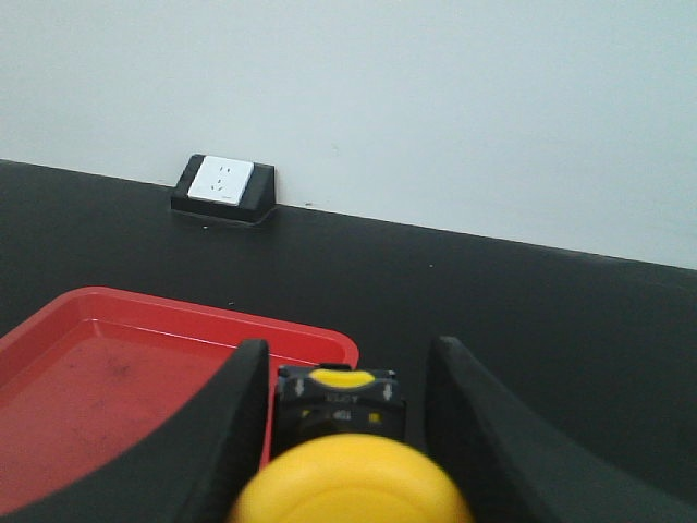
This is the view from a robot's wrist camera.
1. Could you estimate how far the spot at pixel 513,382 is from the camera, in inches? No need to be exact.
22
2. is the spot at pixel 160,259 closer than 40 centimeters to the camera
no
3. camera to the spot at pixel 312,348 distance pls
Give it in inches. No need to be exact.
22
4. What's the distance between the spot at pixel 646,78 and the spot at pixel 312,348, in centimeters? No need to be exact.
57
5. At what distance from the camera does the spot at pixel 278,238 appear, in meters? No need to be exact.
0.81
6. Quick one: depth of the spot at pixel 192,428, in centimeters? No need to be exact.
8
